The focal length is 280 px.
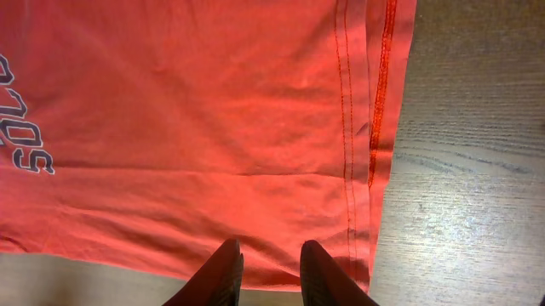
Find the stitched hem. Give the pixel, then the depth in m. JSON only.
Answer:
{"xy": [362, 145], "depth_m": 0.220}

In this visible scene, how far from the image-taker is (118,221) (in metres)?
0.322

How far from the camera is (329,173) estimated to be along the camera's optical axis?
23.7 centimetres

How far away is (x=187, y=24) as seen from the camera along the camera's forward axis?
21.3 cm

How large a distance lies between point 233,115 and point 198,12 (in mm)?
83

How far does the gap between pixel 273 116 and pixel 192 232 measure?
0.537ft

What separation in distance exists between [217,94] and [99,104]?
0.405ft

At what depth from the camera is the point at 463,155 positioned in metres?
0.206

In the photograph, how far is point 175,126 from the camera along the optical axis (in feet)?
0.828

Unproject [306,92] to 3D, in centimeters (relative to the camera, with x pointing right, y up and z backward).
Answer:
(2.9, 4.6, -21.4)

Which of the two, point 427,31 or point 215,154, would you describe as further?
point 215,154

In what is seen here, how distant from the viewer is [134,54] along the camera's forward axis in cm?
23.3

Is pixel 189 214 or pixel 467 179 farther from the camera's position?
pixel 189 214

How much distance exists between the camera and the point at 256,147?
0.797 ft

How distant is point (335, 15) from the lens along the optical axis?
18.8cm

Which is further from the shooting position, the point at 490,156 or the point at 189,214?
the point at 189,214

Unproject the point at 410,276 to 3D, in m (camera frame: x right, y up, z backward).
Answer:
(0.134, -0.119, -0.262)

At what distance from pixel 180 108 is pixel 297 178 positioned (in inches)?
4.75
